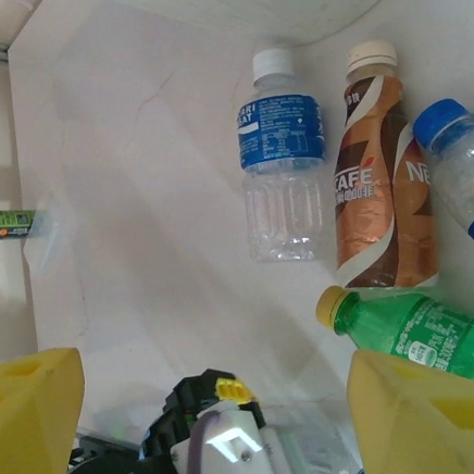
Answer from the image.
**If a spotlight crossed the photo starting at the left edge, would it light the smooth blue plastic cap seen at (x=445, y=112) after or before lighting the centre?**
after

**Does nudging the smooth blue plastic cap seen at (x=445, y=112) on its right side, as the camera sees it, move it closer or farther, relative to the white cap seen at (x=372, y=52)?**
closer

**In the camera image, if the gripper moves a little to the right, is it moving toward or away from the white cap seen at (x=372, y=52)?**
toward

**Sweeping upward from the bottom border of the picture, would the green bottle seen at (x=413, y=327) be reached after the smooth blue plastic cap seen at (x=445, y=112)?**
no

